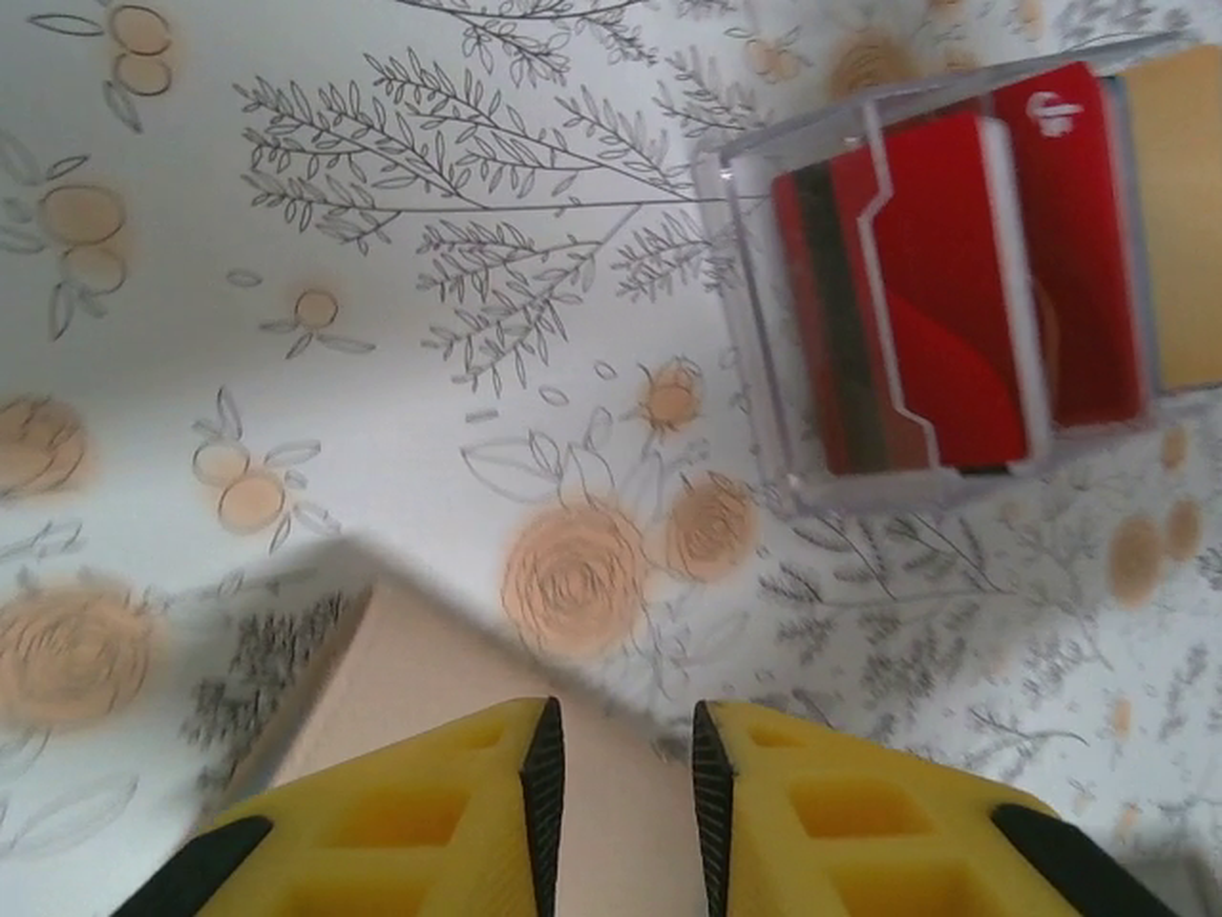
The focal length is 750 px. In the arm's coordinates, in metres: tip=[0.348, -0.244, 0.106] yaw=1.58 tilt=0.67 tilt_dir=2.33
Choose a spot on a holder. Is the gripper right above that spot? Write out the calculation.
Holder: at (422, 690)
Going straight down, the gripper lands at: (438, 606)
Gap right in the image ≈ -0.005 m
Gap up in the image ≈ -0.016 m
Image right, in the arm's axes = (cos(yaw), sin(yaw)) = (cos(1.58), sin(1.58)) = (-0.009, 1.000)
Image up, in the arm's axes = (-sin(yaw), cos(yaw)) = (-1.000, -0.009)
Move = gap right × image right + gap up × image up = -0.005 × (-0.009, 1.000) + (-0.016) × (-1.000, -0.009) = (0.016, -0.005) m
Target = tip + move = (0.348, -0.244) + (0.016, -0.005) = (0.364, -0.249) m
Length of the move = √(0.016² + (-0.005)²) = 0.017 m
Lined up (within 0.02 m)? 0.017 < 0.02, so yes
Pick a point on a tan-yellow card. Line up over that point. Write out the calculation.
Tan-yellow card: at (1184, 213)
Going straight down, the gripper lands at: (438, 606)
Gap right in the image ≈ 0.174 m
Gap up in the image ≈ 0.093 m
Image right, in the arm's axes = (cos(yaw), sin(yaw)) = (cos(1.58), sin(1.58)) = (-0.009, 1.000)
Image up, in the arm's axes = (-sin(yaw), cos(yaw)) = (-1.000, -0.009)
Move = gap right × image right + gap up × image up = 0.174 × (-0.009, 1.000) + 0.093 × (-1.000, -0.009) = (-0.095, 0.173) m
Target = tip + move = (0.348, -0.244) + (-0.095, 0.173) = (0.253, -0.071) m
Length of the move = √((-0.095)² + 0.173²) = 0.197 m
Lined up already (within 0.02 m)? 0.197 ≥ 0.02, so no
